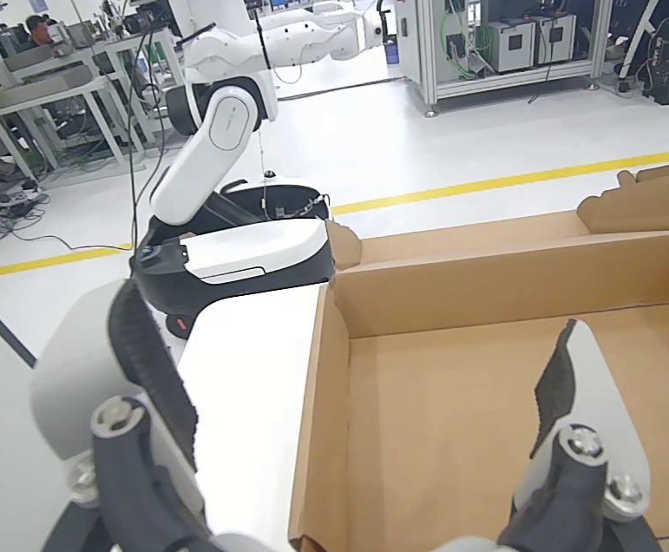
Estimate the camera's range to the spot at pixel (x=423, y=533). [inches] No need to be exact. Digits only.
9
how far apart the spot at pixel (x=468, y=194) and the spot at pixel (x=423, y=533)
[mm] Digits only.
1912
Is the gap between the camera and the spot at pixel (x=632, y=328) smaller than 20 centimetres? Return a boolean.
false
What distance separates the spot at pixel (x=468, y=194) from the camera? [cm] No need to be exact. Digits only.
197
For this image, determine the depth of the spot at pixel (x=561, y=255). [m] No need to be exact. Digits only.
0.34
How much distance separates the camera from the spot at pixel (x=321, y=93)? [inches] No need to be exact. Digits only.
147
